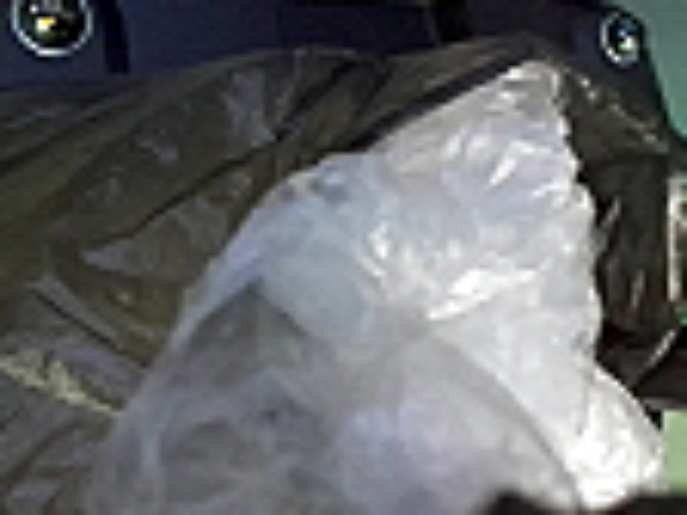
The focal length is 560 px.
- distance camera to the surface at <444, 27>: 575 mm
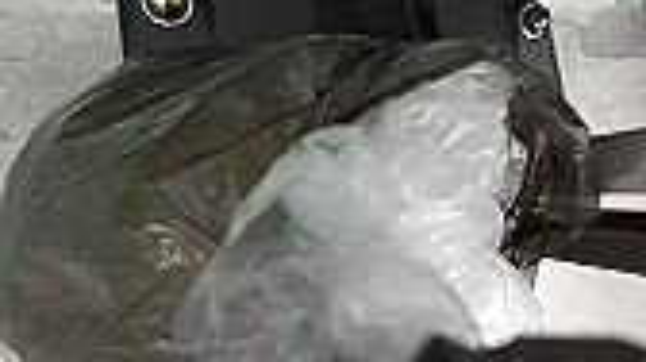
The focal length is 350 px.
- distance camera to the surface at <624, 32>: 1010 mm
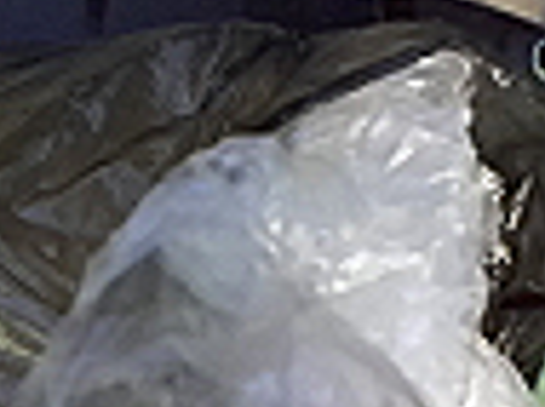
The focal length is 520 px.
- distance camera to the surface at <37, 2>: 439 mm
